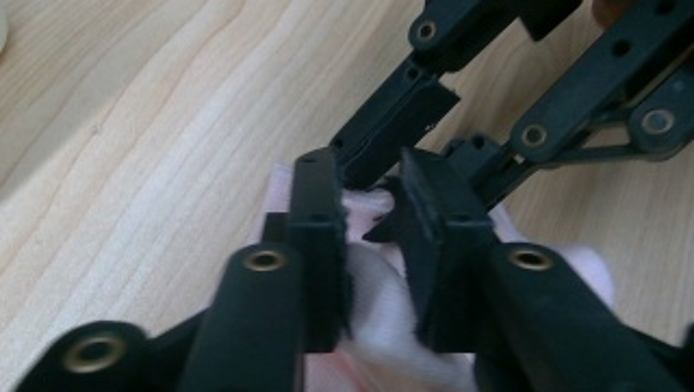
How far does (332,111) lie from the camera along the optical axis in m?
0.17

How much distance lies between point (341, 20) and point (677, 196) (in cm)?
13.8

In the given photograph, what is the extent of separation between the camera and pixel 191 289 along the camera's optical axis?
0.428ft

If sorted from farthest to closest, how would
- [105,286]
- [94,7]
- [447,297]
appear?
[94,7]
[105,286]
[447,297]

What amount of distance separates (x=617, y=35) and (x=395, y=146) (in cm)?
5.6

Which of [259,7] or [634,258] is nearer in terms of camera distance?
[634,258]

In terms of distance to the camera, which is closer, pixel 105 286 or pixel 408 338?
pixel 408 338

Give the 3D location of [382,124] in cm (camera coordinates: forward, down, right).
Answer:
(12.3, -1.9, 0.9)

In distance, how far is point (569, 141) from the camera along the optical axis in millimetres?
101

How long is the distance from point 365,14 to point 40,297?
0.499 feet

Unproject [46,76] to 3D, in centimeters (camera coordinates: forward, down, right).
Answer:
(16.0, -4.2, -10.5)

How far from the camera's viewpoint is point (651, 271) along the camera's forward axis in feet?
0.49

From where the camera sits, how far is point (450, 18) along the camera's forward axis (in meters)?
0.12

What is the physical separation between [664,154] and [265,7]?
150 millimetres

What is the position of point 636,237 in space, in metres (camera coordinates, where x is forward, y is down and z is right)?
(0.154, 0.013, 0.094)

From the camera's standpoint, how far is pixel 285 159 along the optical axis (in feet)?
0.51

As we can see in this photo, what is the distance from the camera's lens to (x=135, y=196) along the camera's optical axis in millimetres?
142

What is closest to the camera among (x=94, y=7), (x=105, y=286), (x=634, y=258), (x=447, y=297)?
(x=447, y=297)

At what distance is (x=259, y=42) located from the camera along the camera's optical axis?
0.18m

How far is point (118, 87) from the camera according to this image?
0.16 m

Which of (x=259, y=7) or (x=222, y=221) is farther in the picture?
(x=259, y=7)

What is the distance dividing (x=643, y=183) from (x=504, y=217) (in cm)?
5.7

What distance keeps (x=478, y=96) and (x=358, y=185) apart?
0.07 m
